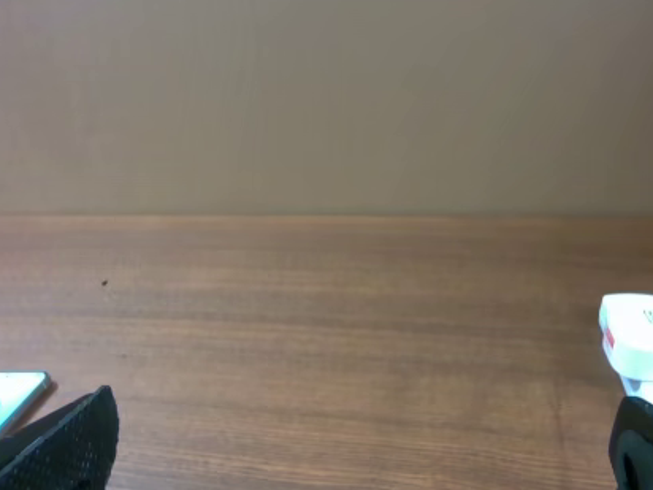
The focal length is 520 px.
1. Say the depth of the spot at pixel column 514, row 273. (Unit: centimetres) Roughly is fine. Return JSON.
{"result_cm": 49}
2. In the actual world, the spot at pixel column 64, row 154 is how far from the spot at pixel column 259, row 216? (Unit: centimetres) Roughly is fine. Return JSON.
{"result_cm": 27}
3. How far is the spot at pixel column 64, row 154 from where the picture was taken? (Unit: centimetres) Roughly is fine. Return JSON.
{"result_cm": 69}
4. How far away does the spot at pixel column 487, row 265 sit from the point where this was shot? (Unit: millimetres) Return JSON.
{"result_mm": 504}
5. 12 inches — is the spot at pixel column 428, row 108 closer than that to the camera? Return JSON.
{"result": false}
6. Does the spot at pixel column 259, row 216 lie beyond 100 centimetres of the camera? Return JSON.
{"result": false}
